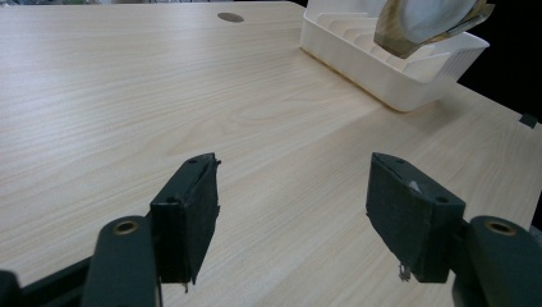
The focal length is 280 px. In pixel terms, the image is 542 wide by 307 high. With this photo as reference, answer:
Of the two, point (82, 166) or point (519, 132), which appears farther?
point (519, 132)

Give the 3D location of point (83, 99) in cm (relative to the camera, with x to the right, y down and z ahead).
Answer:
(-17.5, -5.1, 25.7)

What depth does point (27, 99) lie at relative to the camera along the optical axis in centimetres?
24.2

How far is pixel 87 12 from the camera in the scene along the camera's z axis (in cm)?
39.9

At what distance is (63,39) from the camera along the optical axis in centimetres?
33.0

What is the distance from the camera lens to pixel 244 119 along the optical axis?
28.8 cm

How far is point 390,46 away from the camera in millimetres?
291

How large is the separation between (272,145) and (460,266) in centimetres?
20.9

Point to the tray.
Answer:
(385,70)

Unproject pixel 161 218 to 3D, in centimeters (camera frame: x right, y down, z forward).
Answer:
(-2.7, 1.6, 6.8)

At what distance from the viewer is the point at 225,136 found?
0.26 meters

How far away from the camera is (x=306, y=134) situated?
291 mm

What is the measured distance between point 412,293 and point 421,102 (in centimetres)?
26.4

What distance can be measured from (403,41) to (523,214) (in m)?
0.21

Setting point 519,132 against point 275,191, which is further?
point 519,132

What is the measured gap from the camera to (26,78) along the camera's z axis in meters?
0.26

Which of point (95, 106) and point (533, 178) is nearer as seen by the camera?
point (95, 106)

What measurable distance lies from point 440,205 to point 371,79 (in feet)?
1.10
